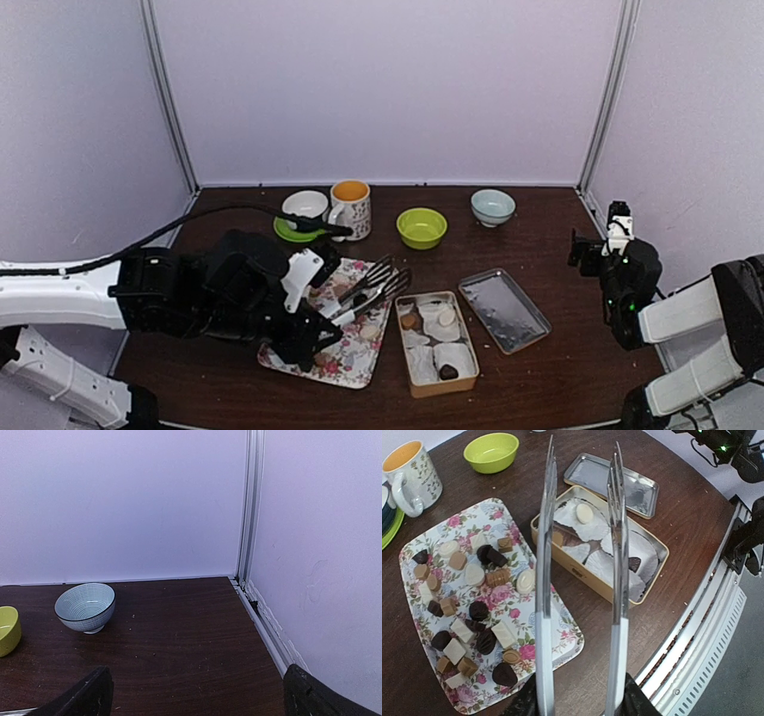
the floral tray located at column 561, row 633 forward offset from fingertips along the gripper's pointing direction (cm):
15.4
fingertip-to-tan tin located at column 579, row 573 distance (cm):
20.4
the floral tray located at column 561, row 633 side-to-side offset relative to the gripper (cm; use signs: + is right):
-2.5
